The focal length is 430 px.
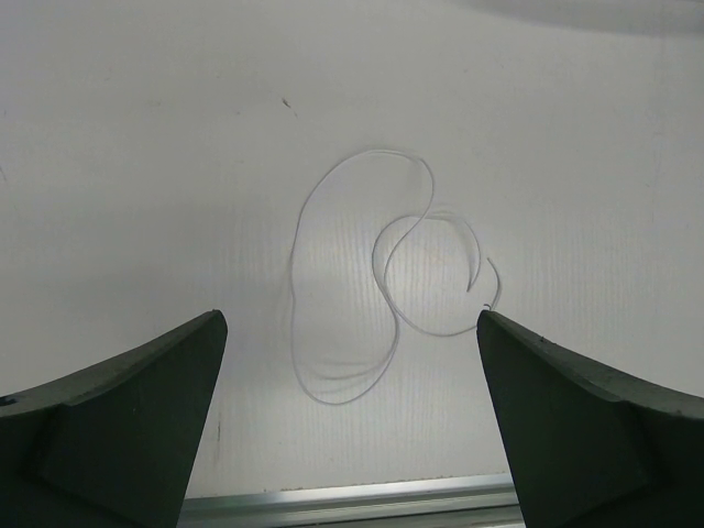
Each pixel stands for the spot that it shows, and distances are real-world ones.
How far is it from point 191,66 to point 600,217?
1.046 ft

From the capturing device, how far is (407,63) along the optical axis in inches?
12.12

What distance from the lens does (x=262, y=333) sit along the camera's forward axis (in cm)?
29.4

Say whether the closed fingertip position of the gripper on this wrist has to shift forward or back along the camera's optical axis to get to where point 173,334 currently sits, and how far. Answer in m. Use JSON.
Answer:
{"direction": "back", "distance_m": 0.032}

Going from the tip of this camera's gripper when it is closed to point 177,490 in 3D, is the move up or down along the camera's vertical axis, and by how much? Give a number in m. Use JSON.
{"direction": "down", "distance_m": 0.040}

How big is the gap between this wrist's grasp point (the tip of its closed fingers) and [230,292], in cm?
16.2

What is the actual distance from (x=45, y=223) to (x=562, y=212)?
361mm

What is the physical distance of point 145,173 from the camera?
0.919 ft

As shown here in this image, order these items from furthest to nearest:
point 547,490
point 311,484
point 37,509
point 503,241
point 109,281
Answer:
point 503,241 → point 311,484 → point 109,281 → point 547,490 → point 37,509

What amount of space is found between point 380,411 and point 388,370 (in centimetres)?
3.1

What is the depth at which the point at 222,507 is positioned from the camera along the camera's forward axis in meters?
0.290

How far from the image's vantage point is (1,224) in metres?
0.267

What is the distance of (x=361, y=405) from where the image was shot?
306 millimetres

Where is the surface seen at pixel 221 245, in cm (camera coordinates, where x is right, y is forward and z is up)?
(-8.9, 28.9, 1.7)

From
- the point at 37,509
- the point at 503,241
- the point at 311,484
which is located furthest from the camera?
the point at 503,241

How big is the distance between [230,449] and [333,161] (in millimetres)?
210

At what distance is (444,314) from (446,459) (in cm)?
10.8

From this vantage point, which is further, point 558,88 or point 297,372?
point 558,88

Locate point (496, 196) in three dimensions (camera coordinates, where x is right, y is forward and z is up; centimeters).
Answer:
(10.6, 32.1, 5.6)

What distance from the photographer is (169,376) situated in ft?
0.348

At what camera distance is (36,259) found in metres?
0.270

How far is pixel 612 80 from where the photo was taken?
336mm

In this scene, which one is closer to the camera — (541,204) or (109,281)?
(109,281)

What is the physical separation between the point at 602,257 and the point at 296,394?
25.6cm

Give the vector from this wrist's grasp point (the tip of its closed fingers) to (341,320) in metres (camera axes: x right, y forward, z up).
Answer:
(-0.007, 0.153, -0.018)

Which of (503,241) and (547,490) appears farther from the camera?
(503,241)

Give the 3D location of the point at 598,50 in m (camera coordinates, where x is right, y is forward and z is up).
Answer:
(0.191, 0.334, 0.173)
